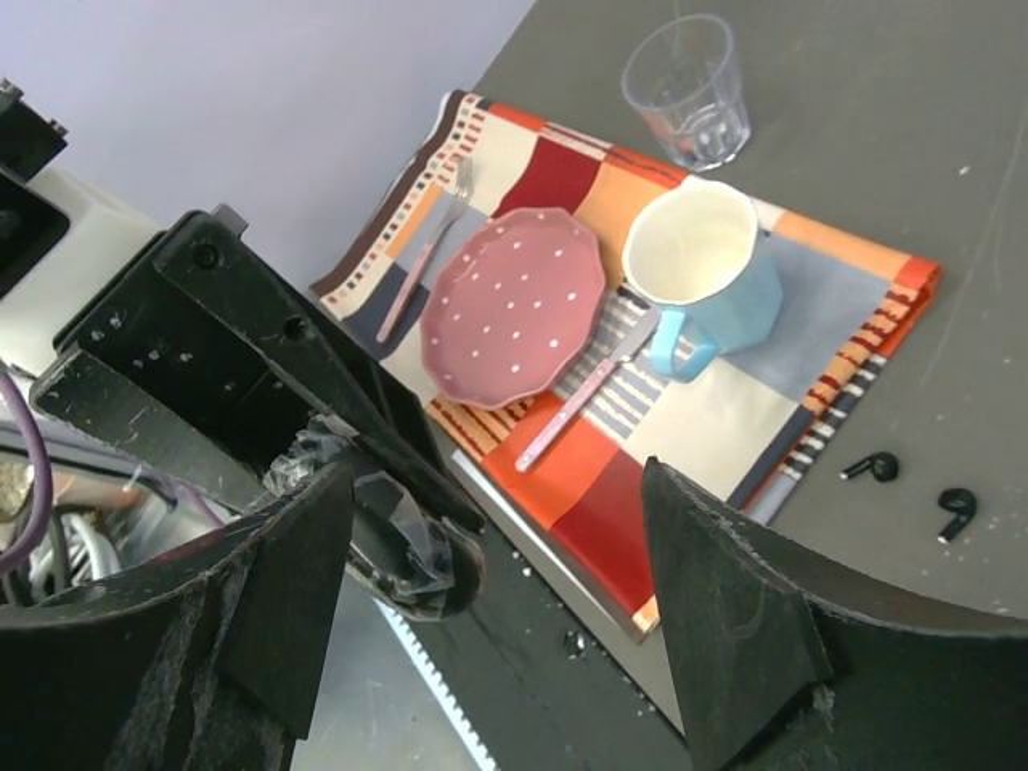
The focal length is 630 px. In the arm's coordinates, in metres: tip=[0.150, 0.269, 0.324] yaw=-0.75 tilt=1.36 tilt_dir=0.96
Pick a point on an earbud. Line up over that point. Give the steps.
Earbud: at (884, 465)
Going straight down, the gripper lands at: (770, 610)
Gap right in the image: about 0.081 m
Gap up in the image: about 0.076 m
Image right, in the arm's axes = (cos(yaw), sin(yaw)) = (cos(-0.75), sin(-0.75)) = (0.732, -0.682)
Image up, in the arm's axes = (-sin(yaw), cos(yaw)) = (0.682, 0.732)
Move = gap right * image right + gap up * image up = 0.081 * (0.732, -0.682) + 0.076 * (0.682, 0.732) = (0.111, 0.000) m
Target = tip + move = (0.150, 0.269) + (0.111, 0.000) = (0.261, 0.269) m
Length of the move = sqrt(0.111^2 + 0.000^2) = 0.111 m
Lined up before moving (within 0.02 m)? 0.111 >= 0.02, so no
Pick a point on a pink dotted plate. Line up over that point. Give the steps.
Pink dotted plate: at (511, 309)
Going straight down, the gripper lands at: (770, 610)
Gap right in the image: about -0.178 m
Gap up in the image: about 0.270 m
Image right, in the arm's axes = (cos(yaw), sin(yaw)) = (cos(-0.75), sin(-0.75)) = (0.732, -0.682)
Image up, in the arm's axes = (-sin(yaw), cos(yaw)) = (0.682, 0.732)
Move = gap right * image right + gap up * image up = -0.178 * (0.732, -0.682) + 0.270 * (0.682, 0.732) = (0.054, 0.319) m
Target = tip + move = (0.150, 0.269) + (0.054, 0.319) = (0.204, 0.588) m
Length of the move = sqrt(0.054^2 + 0.319^2) = 0.324 m
Lined up before moving (within 0.02 m)? 0.324 >= 0.02, so no
